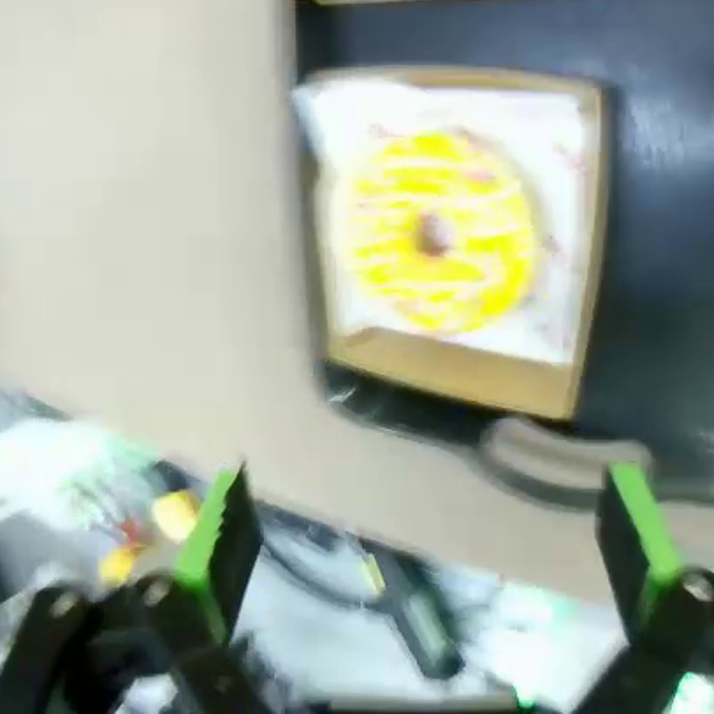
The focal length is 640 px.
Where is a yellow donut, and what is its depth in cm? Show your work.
Position in the image: (440, 220)
Endpoints: (433, 132), (446, 330)
Apparent size = sqrt((446 - 433)^2 + (330 - 132)^2) = 198 px
Physical size ≈ 8.9 cm
Distance = focal length * physical size / apparent size = 640 * 8.9 / 198 = 28.8 cm
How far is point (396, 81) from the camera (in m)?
0.267
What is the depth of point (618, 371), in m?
0.295
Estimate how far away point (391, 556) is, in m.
0.568
